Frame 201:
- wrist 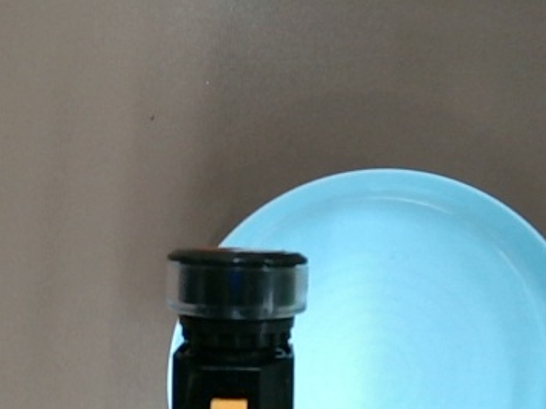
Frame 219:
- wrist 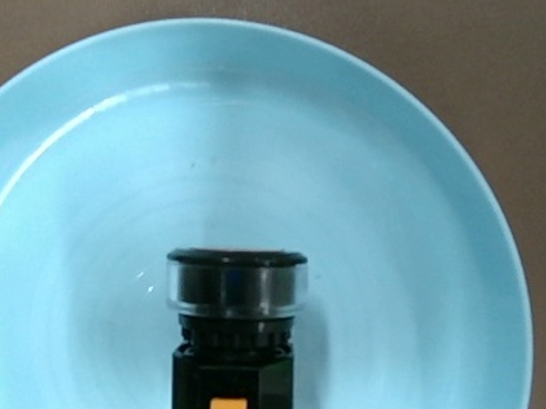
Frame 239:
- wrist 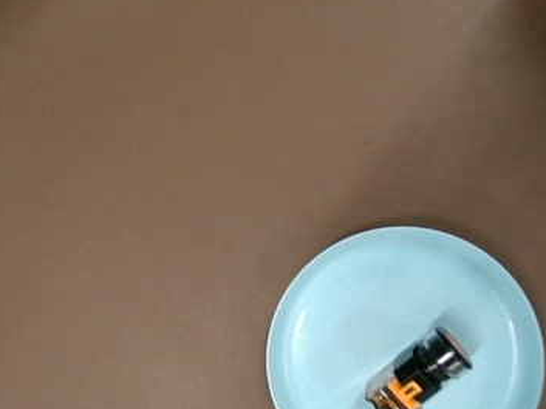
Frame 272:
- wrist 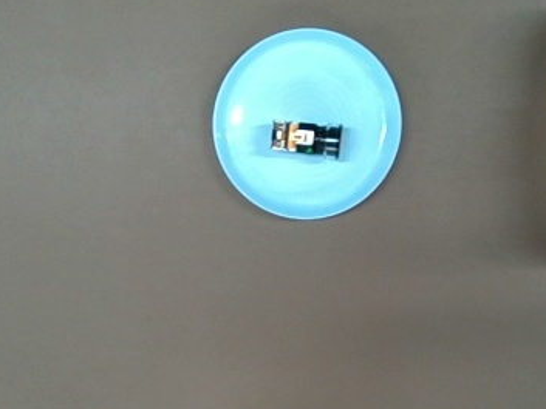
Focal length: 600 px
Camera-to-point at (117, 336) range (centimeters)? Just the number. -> 64.4
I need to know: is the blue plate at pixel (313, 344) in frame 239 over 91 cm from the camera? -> no
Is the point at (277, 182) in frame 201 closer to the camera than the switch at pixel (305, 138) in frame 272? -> yes
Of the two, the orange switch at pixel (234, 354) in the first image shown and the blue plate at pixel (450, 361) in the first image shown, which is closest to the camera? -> orange switch
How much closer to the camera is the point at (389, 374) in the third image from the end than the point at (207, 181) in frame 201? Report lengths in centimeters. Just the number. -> 9.4
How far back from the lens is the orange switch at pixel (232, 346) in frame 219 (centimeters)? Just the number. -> 13.5
